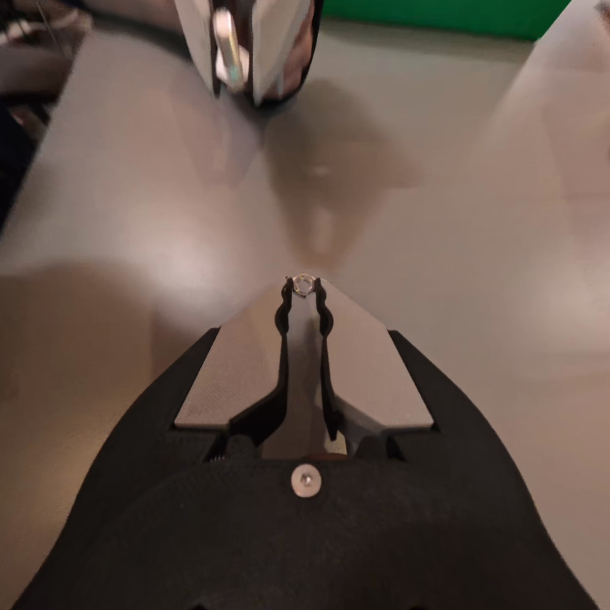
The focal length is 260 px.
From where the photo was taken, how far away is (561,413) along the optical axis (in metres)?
0.17

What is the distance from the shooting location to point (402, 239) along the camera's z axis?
20.3 centimetres

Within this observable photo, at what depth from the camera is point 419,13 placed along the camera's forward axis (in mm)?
274

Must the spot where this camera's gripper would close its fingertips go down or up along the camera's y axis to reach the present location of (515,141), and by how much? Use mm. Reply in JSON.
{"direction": "up", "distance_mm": 139}

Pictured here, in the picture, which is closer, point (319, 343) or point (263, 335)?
point (263, 335)

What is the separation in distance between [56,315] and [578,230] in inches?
15.87

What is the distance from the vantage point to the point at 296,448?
15.5 centimetres

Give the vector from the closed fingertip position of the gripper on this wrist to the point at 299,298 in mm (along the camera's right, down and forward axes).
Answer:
(-4, 10, 32)

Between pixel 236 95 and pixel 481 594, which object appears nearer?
pixel 481 594

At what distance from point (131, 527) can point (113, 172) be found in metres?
0.26

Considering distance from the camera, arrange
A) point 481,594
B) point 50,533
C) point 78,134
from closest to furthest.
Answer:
point 481,594
point 50,533
point 78,134

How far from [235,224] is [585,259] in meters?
0.28

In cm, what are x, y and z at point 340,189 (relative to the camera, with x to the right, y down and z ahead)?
(2.9, -9.7, 21.5)

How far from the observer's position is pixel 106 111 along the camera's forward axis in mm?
228

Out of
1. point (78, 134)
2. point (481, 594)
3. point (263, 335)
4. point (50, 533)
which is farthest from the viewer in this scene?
point (78, 134)

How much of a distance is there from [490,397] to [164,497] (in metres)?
0.19

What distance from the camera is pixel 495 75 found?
268 millimetres

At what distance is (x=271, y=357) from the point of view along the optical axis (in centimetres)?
8.3

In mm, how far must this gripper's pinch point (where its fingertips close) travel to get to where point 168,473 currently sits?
114

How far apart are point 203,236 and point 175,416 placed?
160mm

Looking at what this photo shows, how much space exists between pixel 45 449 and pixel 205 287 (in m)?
0.13

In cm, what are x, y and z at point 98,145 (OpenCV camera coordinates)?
(-17.5, -13.5, 21.7)

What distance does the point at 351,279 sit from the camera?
7.50 inches

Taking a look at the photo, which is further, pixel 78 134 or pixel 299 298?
pixel 78 134

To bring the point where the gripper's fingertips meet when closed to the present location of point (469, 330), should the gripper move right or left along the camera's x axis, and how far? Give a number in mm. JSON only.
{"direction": "right", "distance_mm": 118}

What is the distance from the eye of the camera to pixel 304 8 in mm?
122

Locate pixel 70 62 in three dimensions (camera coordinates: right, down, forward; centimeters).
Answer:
(-31.1, -32.2, 33.9)
